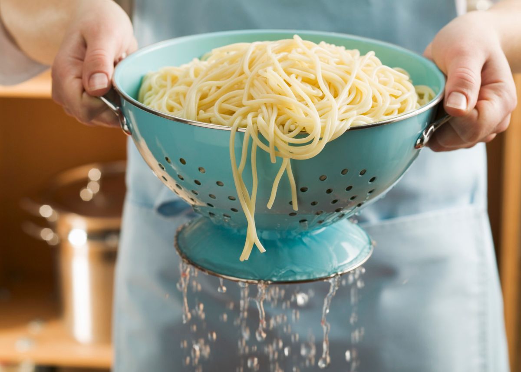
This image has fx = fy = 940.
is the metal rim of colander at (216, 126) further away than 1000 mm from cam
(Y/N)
N

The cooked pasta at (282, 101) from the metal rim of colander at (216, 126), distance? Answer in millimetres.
Close to 55 mm.

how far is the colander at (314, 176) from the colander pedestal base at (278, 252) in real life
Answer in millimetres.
Around 85 mm, point to point.

